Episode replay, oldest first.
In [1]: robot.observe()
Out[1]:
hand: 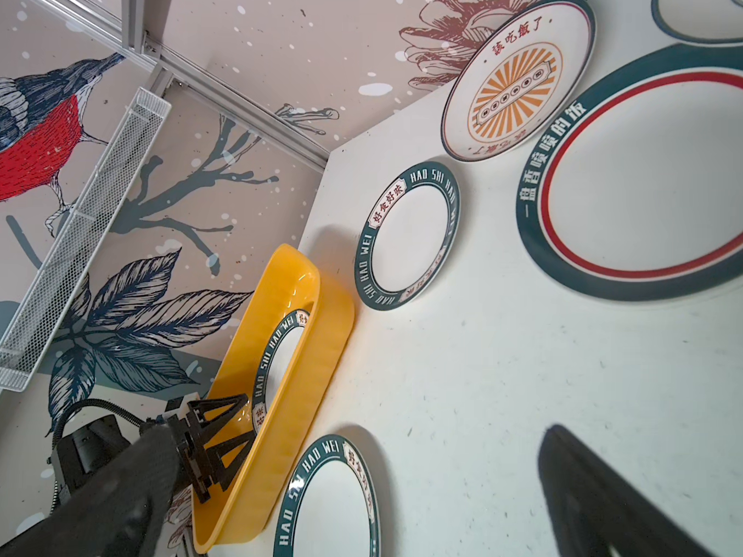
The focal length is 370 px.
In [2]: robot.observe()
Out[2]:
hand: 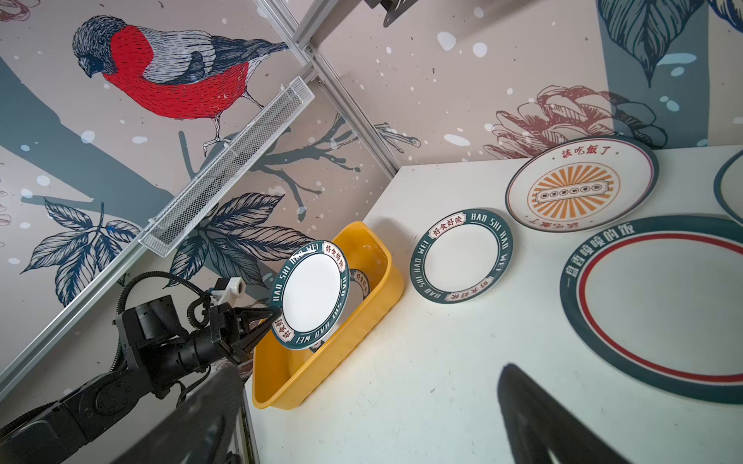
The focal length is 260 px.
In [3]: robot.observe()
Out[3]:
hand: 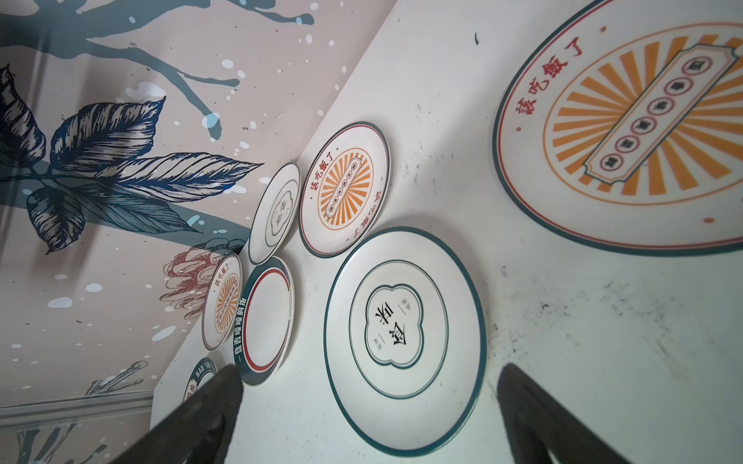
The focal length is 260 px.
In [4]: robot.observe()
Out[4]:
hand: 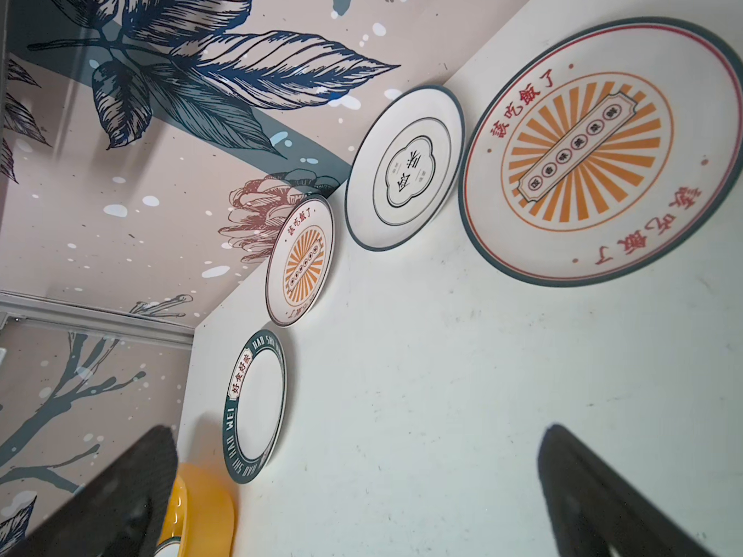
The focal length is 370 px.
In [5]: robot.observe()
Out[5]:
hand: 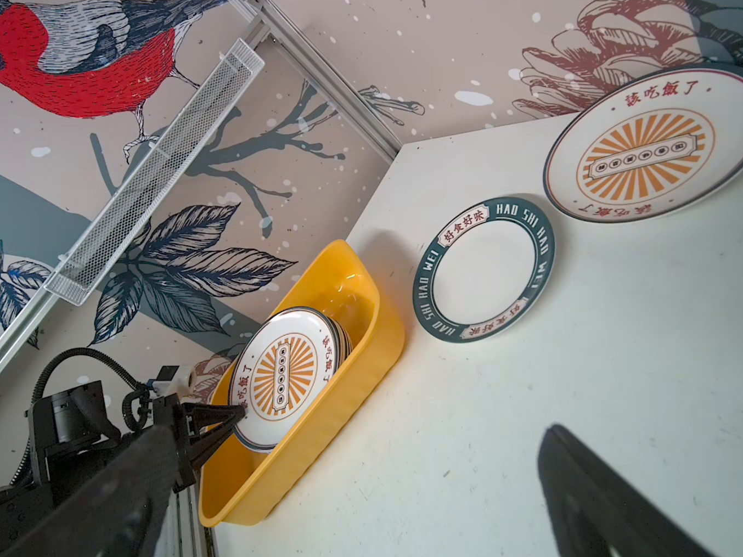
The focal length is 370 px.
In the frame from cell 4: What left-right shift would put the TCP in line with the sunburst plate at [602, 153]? The left-right offset of the sunburst plate at [602, 153] with respect to the end effector is 169 millimetres right.
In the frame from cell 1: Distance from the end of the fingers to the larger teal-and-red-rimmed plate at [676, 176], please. The straight-line distance between the gripper tips and the larger teal-and-red-rimmed plate at [676, 176] is 267 millimetres.
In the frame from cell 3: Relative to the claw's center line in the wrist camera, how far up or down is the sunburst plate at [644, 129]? Seen from the wrist camera, the sunburst plate at [644, 129] sits off the gripper axis vertically, at 66 millimetres up.
